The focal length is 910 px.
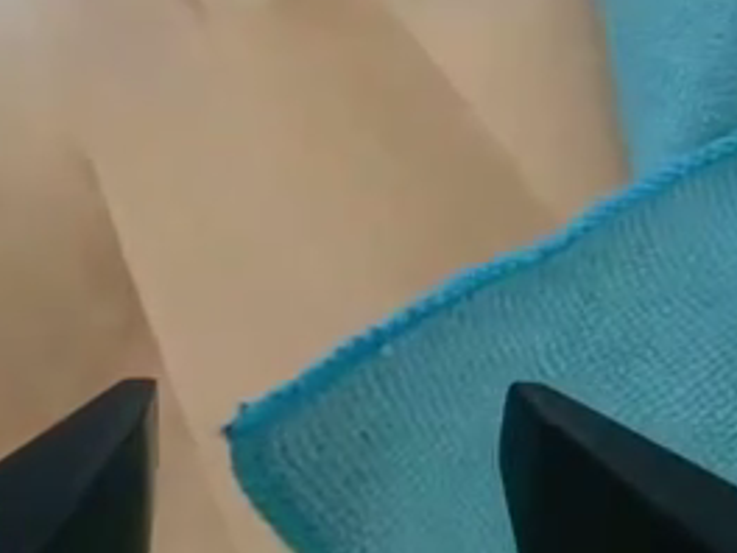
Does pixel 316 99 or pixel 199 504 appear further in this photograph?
pixel 316 99

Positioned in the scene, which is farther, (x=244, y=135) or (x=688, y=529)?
(x=244, y=135)

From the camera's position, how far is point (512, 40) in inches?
9.35

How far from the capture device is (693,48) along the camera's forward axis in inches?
8.28

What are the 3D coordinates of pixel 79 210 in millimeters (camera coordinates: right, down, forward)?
(-78, -18, 234)

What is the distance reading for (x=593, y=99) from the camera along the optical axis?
0.222m

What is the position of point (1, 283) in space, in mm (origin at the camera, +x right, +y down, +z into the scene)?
(-96, 2, 226)

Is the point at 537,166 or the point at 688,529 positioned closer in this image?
the point at 688,529

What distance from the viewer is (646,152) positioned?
200 millimetres

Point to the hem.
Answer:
(395, 330)

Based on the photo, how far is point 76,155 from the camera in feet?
0.807

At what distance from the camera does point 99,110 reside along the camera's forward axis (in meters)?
0.253

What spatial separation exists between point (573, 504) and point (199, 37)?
0.685 ft

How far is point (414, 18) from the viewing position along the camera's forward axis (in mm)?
249

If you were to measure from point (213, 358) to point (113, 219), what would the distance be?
5.4 centimetres

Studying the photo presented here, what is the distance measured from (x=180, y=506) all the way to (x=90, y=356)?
46 millimetres

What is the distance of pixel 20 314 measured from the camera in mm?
220

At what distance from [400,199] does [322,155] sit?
26mm
